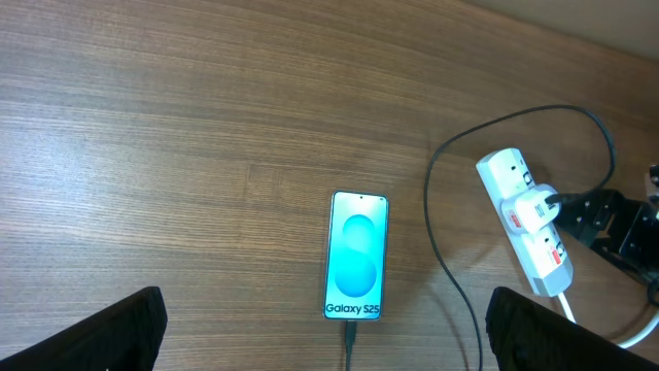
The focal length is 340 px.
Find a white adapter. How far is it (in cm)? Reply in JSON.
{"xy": [516, 195], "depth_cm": 42.7}
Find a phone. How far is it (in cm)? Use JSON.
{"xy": [360, 209], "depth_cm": 39.9}
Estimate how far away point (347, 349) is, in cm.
38.2
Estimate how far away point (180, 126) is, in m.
0.365
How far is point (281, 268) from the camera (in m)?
0.375
